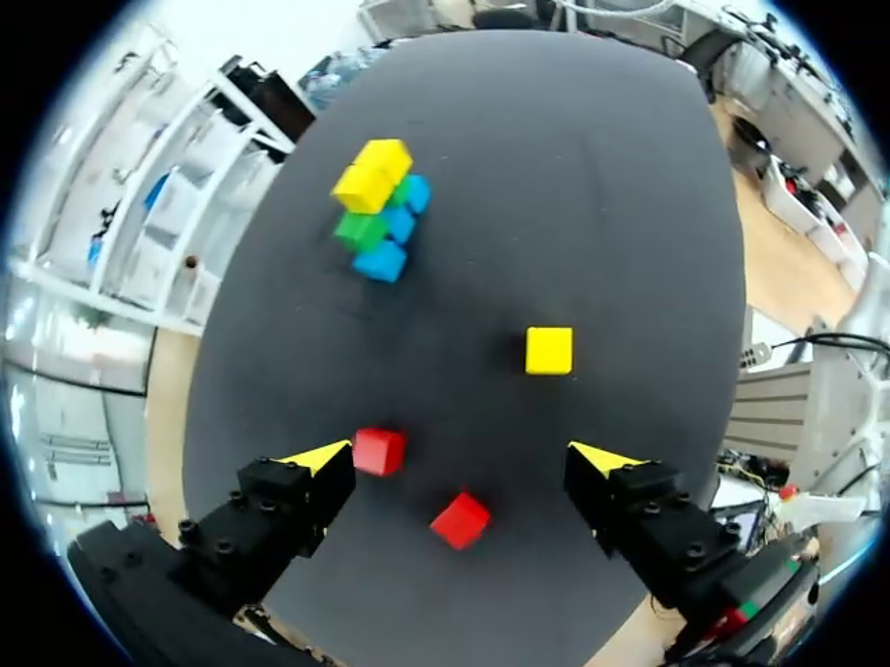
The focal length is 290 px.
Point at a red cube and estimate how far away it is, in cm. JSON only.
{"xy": [462, 524], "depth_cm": 18.1}
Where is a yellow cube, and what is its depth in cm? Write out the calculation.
Position in the image: (548, 343)
Edges: (549, 327), (549, 374)
Apparent span = 374 - 327 = 47 px
Real span ~ 3.2 cm
Depth = focal length * real span / apparent span = 290 * 3.2 / 47 = 19.7 cm
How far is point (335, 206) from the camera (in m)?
0.314
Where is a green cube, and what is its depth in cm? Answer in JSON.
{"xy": [359, 229], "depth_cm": 21.9}
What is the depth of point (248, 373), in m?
0.296
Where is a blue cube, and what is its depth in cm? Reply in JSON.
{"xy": [381, 264], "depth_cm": 24.3}
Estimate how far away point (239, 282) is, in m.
0.337
